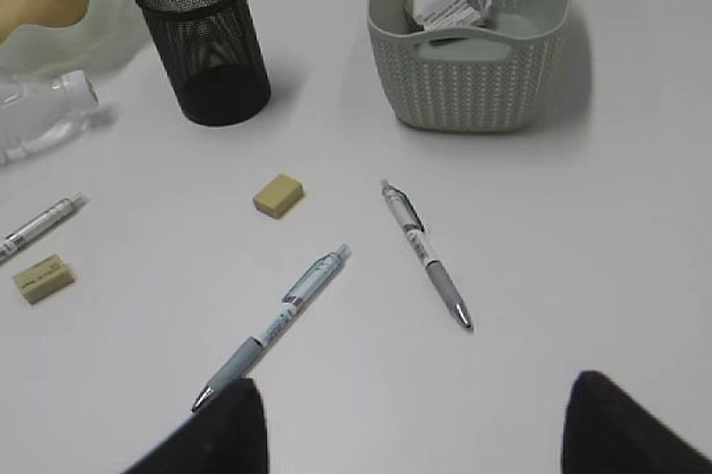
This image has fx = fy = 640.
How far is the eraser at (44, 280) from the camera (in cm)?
45.4
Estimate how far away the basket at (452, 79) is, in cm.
46.9
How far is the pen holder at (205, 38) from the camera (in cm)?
49.9
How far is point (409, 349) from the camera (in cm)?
39.6
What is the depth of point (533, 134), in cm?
51.4
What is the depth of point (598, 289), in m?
0.418
